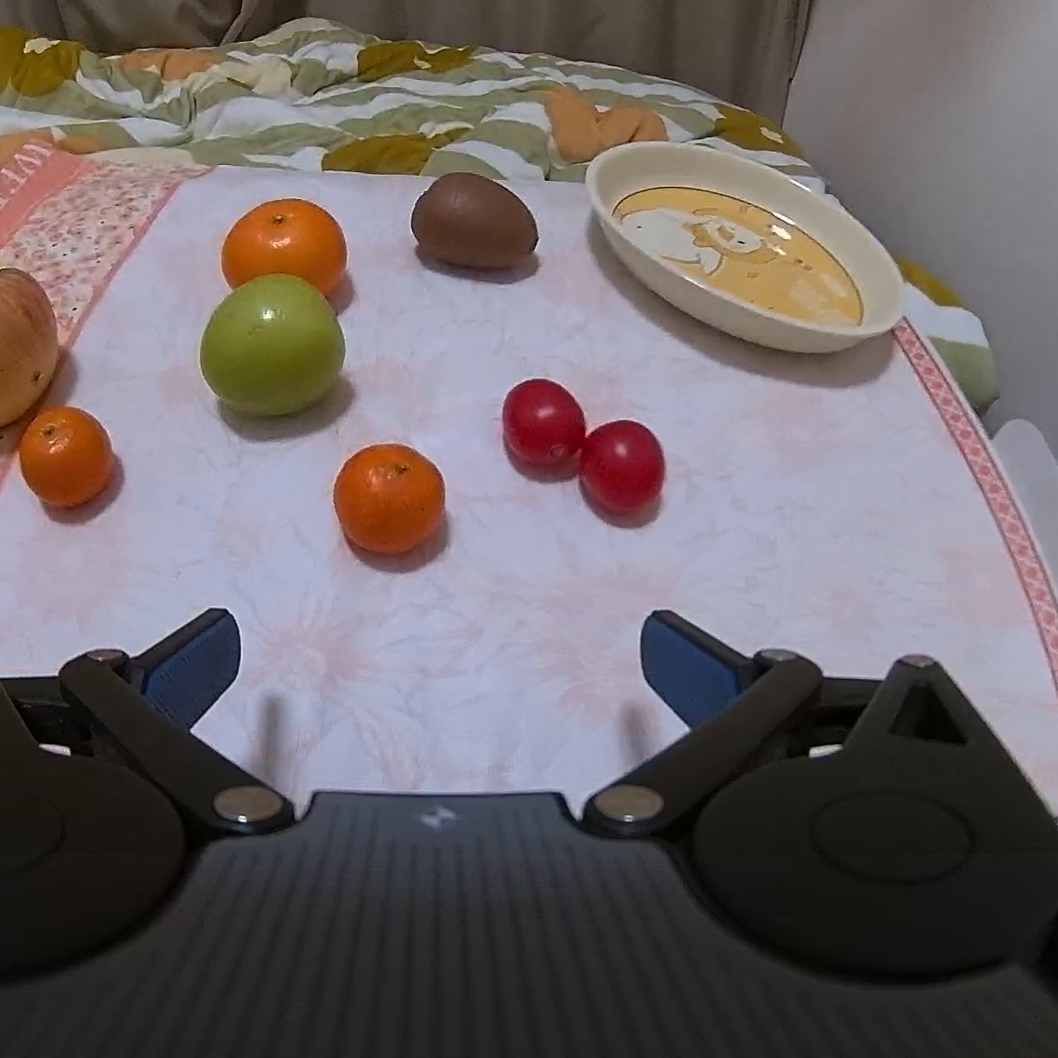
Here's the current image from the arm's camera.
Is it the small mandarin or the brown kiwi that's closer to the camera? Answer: the small mandarin
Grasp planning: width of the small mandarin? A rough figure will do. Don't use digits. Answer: four centimetres
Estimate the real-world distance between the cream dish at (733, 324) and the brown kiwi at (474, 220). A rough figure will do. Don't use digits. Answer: thirteen centimetres
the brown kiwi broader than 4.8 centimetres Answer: yep
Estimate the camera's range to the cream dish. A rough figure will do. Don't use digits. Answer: twenty-eight centimetres
